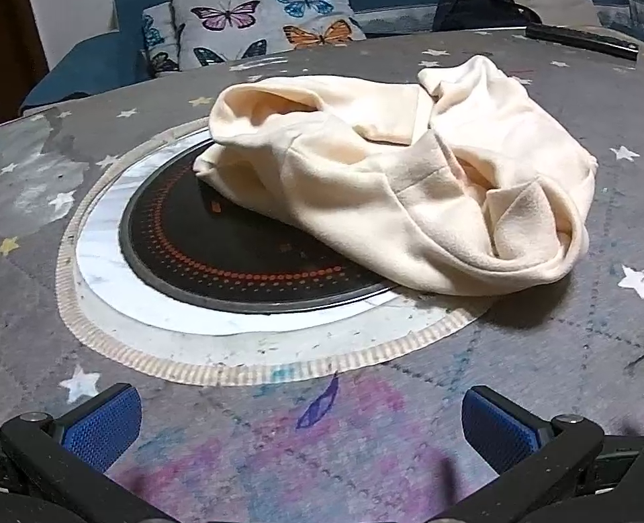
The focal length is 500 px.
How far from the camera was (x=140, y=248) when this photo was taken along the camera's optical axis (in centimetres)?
29.2

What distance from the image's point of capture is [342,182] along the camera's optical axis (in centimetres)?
25.6

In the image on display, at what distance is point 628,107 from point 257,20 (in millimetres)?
1287

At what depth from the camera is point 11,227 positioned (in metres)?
0.325

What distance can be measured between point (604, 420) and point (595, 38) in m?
0.584

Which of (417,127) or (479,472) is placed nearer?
(479,472)

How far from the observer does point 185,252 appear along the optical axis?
11.19 inches

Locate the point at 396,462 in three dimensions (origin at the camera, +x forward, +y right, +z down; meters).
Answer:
(0.166, 0.027, 0.071)

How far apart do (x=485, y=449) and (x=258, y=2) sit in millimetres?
1606

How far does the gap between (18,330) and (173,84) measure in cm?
38.8

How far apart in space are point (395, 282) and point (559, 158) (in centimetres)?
13.3

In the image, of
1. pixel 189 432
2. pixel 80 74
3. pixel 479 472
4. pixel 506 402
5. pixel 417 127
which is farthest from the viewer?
pixel 80 74

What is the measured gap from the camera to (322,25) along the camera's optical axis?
4.746 feet

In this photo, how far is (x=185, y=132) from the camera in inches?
16.51

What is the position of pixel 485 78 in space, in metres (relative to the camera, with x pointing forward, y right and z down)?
(0.404, 0.146, -0.161)

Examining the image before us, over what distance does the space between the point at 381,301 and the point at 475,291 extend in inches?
1.78

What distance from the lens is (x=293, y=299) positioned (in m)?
0.244

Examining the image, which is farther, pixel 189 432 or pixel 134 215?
pixel 134 215

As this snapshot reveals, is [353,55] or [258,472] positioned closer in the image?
[258,472]

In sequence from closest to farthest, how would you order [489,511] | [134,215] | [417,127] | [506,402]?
1. [489,511]
2. [506,402]
3. [134,215]
4. [417,127]

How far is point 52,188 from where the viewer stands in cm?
36.7

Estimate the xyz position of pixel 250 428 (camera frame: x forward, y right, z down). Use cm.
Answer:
(18.2, -2.7, 6.4)

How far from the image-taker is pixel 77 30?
167.1 cm
